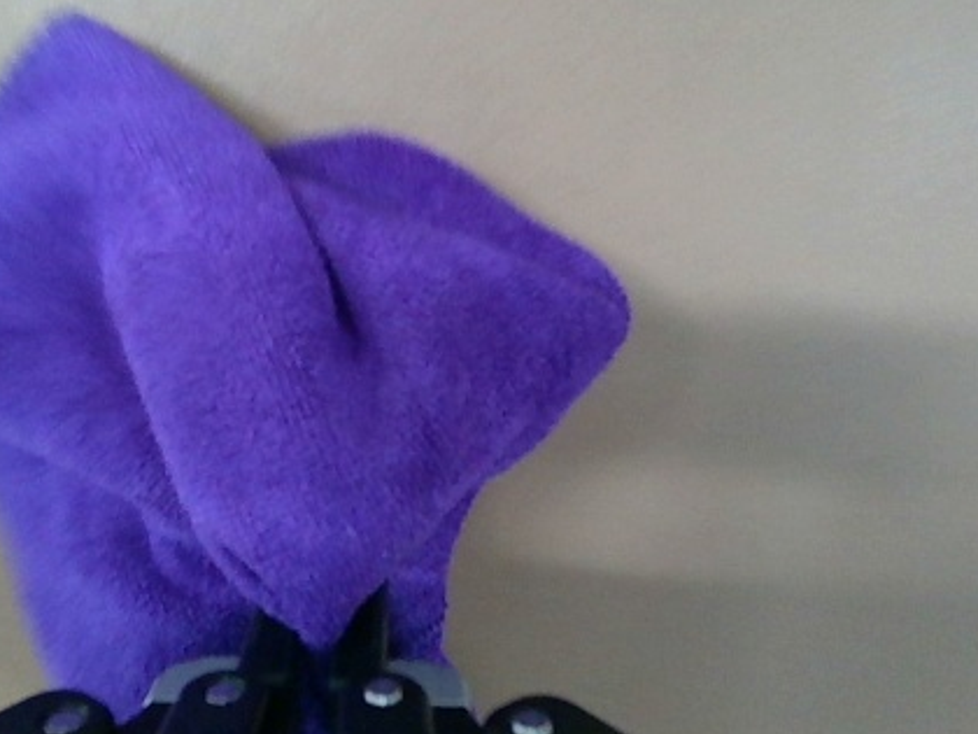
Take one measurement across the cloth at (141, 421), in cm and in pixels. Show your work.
True size ≈ 9.6 cm
Endpoints: (29, 618), (300, 142)
Size in the image = sqrt((300 - 29)^2 + (618 - 142)^2) = 548 px
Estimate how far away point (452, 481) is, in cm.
13.4
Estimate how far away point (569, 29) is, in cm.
18.4
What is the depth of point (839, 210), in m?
0.185
